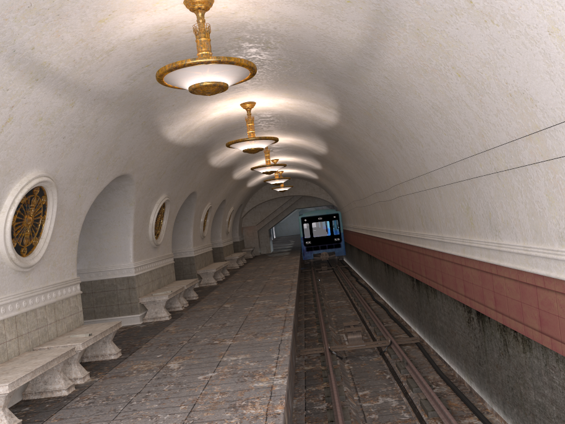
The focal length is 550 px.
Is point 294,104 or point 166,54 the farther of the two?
point 294,104

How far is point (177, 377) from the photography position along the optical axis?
6564 millimetres

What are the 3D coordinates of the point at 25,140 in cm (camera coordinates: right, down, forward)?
(-282, -78, 607)

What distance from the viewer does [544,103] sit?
3.94 metres

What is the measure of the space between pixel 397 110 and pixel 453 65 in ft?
7.98

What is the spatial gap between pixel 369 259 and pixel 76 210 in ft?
42.7

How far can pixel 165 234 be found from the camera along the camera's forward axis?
13706 millimetres

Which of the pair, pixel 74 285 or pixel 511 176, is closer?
pixel 511 176

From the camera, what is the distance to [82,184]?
8073 mm

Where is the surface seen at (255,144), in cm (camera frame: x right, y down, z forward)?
(-49, -124, 1010)

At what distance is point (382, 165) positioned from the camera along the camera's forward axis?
10943 millimetres

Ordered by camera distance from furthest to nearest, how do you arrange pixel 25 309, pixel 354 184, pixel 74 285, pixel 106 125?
pixel 354 184 → pixel 74 285 → pixel 106 125 → pixel 25 309

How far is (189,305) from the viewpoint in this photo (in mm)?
13007

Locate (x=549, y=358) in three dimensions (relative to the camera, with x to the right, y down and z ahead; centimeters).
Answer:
(254, 139, 517)

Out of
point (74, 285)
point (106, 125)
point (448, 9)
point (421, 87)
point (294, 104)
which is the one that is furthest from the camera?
point (294, 104)

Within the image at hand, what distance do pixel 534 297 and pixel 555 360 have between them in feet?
1.98

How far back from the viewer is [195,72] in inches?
205

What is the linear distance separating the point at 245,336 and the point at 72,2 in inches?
215

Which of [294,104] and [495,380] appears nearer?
[495,380]

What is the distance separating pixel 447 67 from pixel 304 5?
1.56 meters

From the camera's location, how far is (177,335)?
929 cm

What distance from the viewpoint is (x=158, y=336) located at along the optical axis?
945cm

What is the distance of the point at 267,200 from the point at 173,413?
24693mm
